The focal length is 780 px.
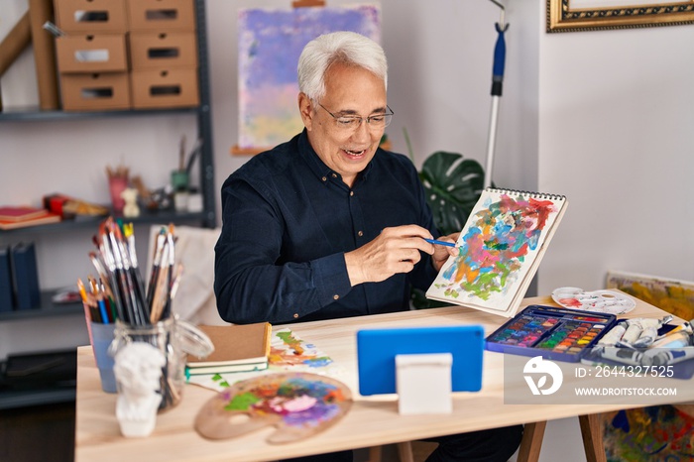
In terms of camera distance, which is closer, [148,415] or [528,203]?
[148,415]

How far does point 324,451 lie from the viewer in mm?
1301

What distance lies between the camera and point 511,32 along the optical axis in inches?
120

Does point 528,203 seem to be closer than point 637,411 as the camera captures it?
Yes

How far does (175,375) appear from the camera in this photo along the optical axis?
144 centimetres

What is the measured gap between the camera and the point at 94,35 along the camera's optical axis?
11.0 feet

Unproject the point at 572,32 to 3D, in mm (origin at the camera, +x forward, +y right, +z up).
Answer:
(2758, 796, 701)

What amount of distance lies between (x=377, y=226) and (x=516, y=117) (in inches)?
43.4

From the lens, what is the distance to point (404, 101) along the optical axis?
3.82 metres

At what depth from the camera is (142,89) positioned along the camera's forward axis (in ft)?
11.3

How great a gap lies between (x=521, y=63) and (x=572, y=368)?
1.69 meters

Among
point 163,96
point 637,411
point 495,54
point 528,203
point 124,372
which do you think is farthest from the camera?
point 163,96

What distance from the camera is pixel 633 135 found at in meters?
2.82

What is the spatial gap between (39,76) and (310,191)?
1.90 m

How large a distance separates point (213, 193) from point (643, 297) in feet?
6.29

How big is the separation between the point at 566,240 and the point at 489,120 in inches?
26.4

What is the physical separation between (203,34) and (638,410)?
235 centimetres

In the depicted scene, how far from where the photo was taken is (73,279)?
3883 millimetres

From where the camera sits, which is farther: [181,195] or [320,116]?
[181,195]

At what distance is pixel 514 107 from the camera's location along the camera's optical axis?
10.0 feet

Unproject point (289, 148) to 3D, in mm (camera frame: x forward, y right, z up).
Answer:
(2193, -160, 232)

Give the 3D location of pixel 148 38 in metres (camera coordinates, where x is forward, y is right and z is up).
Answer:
(3.40, -0.86, 0.84)

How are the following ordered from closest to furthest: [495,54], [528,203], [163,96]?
1. [528,203]
2. [495,54]
3. [163,96]
